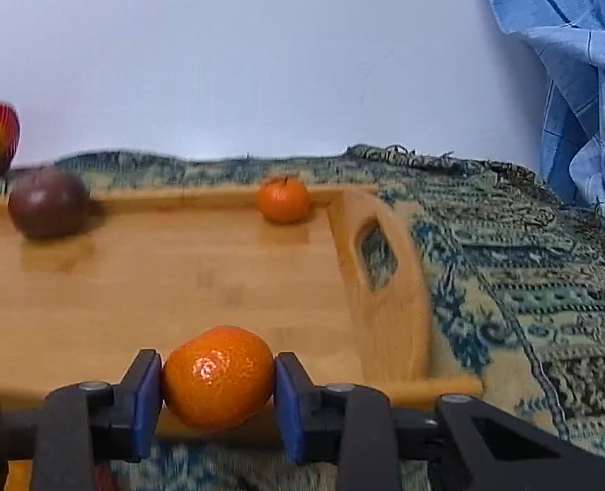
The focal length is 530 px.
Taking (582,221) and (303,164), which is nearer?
(582,221)

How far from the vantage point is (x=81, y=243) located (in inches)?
14.22

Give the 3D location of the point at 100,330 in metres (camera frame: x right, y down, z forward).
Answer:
(-0.105, 0.046, 0.262)

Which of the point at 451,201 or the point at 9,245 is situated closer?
the point at 9,245

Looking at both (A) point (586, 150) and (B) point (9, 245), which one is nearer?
(B) point (9, 245)

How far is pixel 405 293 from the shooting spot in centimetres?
25.1

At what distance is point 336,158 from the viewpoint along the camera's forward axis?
0.656 meters

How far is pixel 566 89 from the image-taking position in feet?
2.176

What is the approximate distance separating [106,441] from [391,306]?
0.180 m

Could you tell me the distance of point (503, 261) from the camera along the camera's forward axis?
361 millimetres

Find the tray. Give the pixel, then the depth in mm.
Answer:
[189, 293], 298 mm

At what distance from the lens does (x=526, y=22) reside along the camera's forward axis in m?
0.615

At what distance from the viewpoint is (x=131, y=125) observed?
29.29 inches

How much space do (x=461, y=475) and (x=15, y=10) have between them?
2.788ft

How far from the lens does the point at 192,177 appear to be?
1.866ft

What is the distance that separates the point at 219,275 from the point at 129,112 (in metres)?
0.512

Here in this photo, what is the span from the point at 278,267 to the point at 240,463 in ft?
0.492

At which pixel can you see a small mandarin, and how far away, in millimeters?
(218, 375), 130 millimeters

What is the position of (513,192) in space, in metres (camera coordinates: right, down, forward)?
(0.227, -0.055, 0.532)
